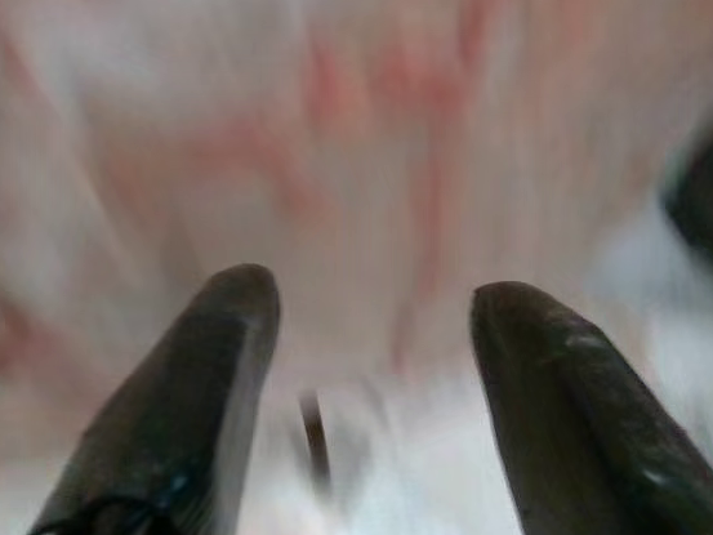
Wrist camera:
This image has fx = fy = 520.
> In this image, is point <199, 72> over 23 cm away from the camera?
No.
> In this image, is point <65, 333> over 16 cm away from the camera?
Yes.
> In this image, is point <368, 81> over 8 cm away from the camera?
Yes.
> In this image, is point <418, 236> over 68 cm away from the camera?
No.
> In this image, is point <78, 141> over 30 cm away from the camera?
No.
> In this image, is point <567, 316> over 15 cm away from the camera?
No.
